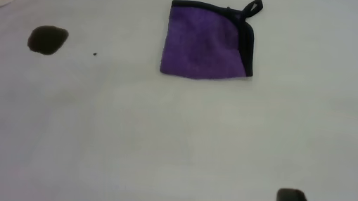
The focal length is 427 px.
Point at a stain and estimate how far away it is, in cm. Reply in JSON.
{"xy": [48, 39], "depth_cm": 58.1}
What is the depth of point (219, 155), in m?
0.51
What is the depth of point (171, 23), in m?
0.59
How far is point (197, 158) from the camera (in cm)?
50.1
